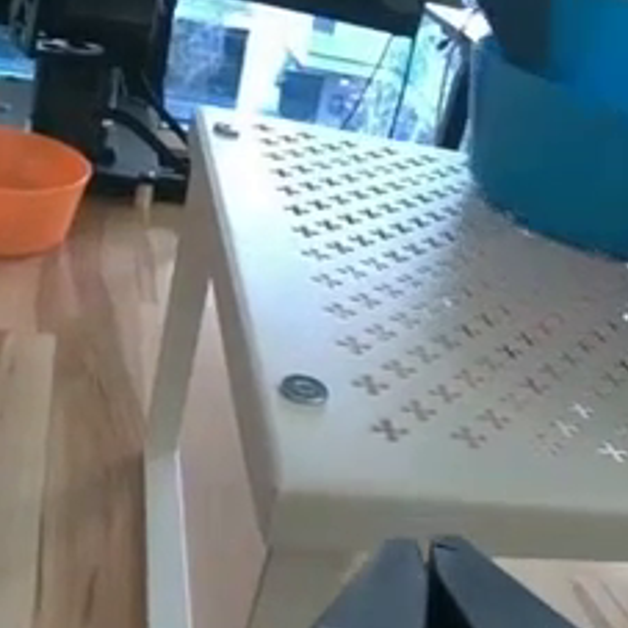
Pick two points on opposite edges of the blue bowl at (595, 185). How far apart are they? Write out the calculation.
Physical span ≈ 4.2 cm
Edges: (573, 245), (623, 110)
Span in pixels = √((623 − 573)² + (245 − 110)²) = 144 px
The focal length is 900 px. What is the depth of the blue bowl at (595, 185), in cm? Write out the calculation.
Distance from the camera = focal length × physical span ÷ span in pixels = 900 × 4.2 ÷ 144 = 26.2 cm
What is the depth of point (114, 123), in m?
0.67
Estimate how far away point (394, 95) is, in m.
3.18
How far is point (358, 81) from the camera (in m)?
3.16
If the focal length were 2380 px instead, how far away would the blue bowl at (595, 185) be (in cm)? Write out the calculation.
Distance from the camera = focal length × physical span ÷ span in pixels = 2380 × 4.2 ÷ 144 = 69.4 cm
